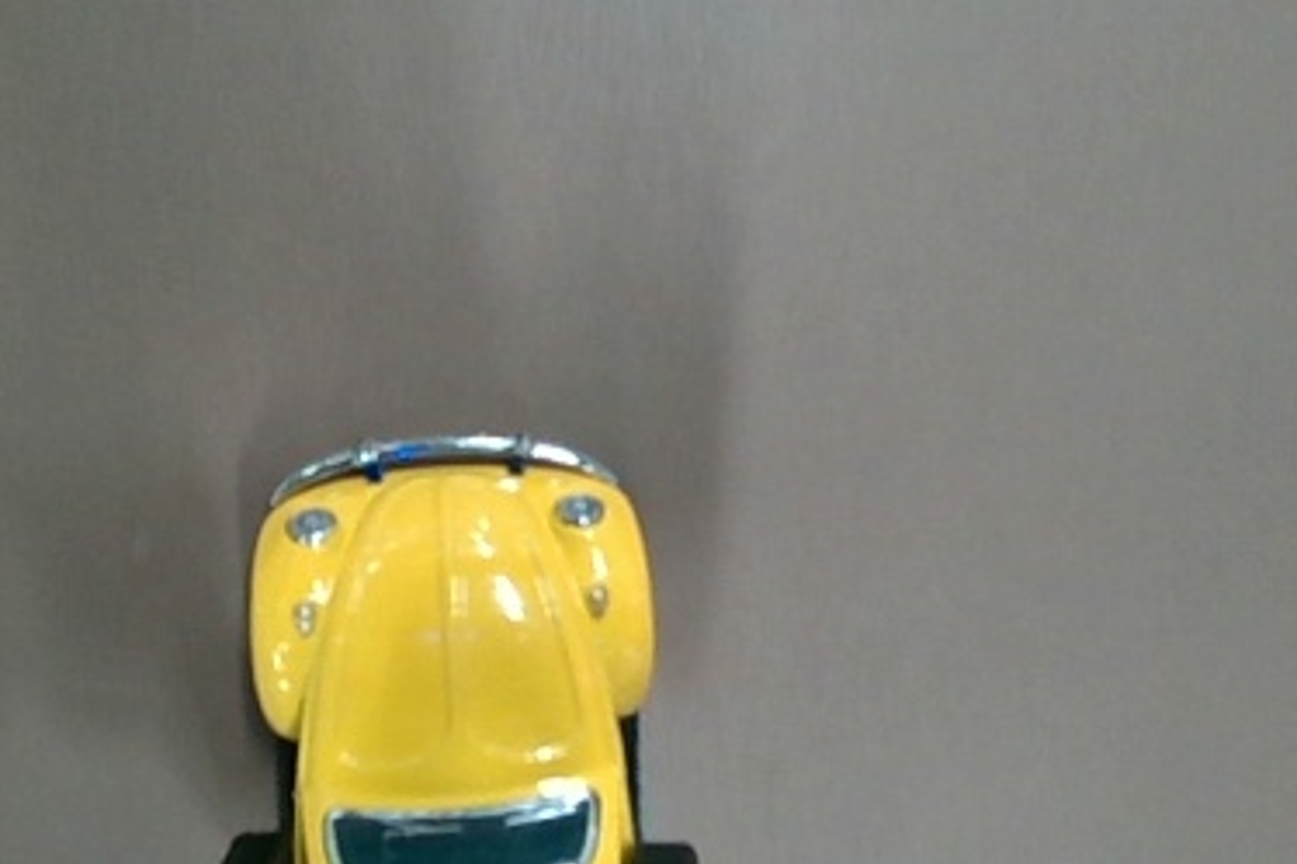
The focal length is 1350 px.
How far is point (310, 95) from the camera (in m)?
0.161
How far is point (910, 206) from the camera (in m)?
0.171
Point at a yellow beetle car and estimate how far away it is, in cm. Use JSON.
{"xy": [456, 581], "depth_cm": 14.8}
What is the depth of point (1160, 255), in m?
0.175
